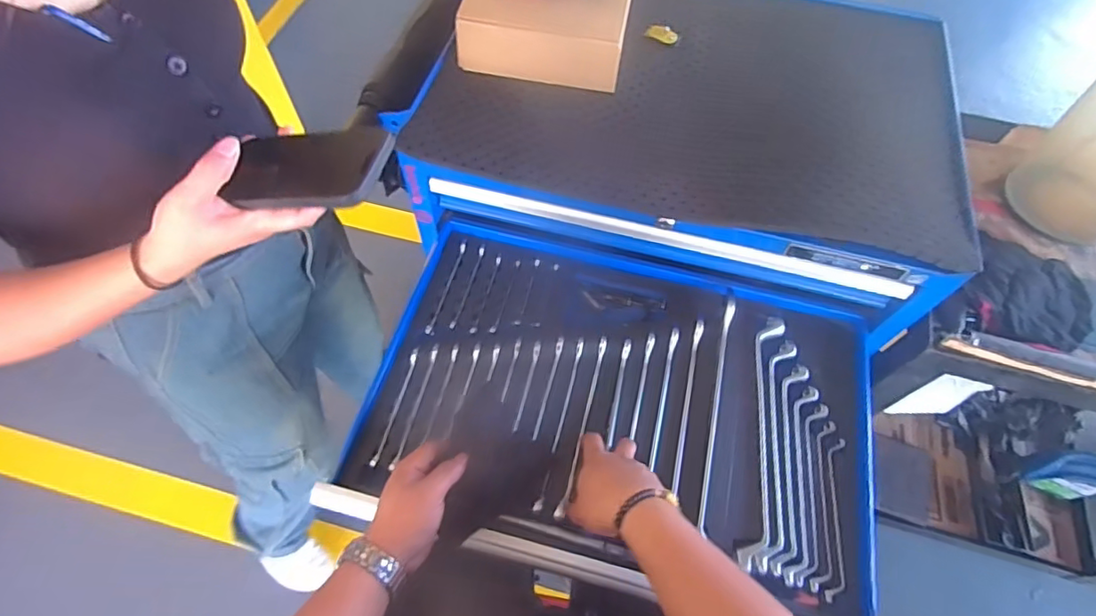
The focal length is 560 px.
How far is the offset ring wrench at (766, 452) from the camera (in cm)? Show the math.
Edges: (772, 318), (751, 567)
Real size parallel to the image plane ≈ 29.9 cm
Size in the image = √((772 - 751)² + (567 - 318)²) = 250 px
Distance from the camera = focal length · real size / size in the image = 560 · 29.9 / 250 = 67.0 cm
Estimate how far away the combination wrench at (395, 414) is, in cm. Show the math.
Edges: (417, 348), (372, 467)
Real size parallel to the image plane ≈ 15.5 cm
Size in the image = √((417 - 372)² + (467 - 348)²) = 127 px
Distance from the camera = focal length · real size / size in the image = 560 · 15.5 / 127 = 68.3 cm
